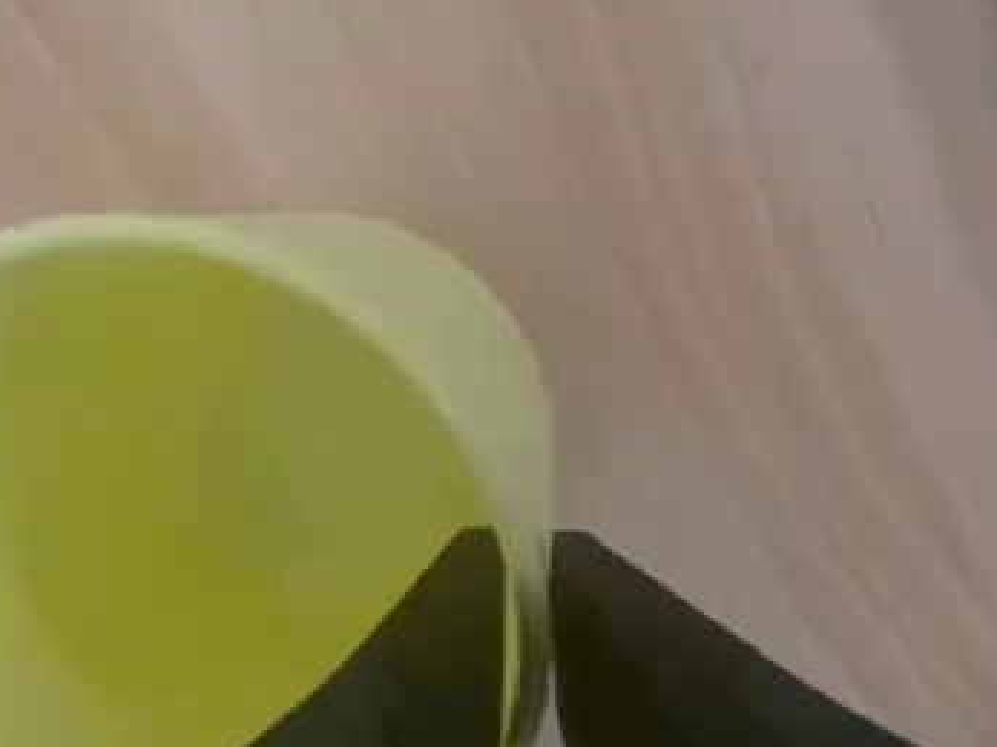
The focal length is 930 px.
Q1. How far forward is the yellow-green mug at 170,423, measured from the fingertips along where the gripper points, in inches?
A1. 2.0 in

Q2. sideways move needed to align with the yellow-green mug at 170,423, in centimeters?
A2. 5.3 cm to the left

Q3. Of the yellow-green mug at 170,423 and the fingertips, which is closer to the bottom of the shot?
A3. the fingertips

